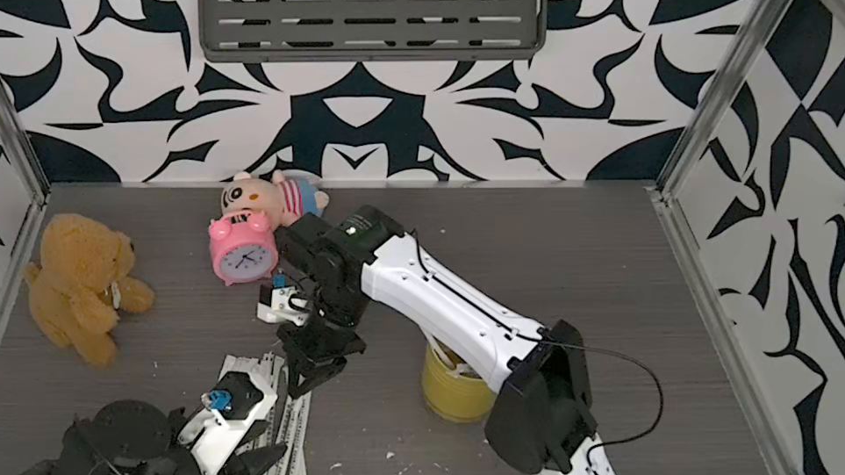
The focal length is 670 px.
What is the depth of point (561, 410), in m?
0.62
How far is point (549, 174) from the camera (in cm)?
127.1
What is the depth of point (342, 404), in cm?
95.9
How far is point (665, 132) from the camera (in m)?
1.19
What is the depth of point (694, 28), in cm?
103.6
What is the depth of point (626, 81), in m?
1.12
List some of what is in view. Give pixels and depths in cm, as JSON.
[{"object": "brown teddy bear", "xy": [81, 282], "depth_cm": 88.1}]
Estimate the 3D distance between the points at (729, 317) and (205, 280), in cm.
87.1
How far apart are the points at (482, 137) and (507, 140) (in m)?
0.05
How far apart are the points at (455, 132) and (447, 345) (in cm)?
63.0
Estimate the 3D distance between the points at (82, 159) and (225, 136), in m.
0.27
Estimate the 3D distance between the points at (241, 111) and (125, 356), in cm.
44.9
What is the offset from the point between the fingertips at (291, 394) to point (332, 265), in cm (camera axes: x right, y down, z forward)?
5.2, -16.7, -17.0
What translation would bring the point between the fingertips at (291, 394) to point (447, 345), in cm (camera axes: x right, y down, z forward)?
16.2, -9.1, -20.5
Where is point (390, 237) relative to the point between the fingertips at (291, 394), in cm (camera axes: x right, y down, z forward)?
11.0, -19.6, -16.8
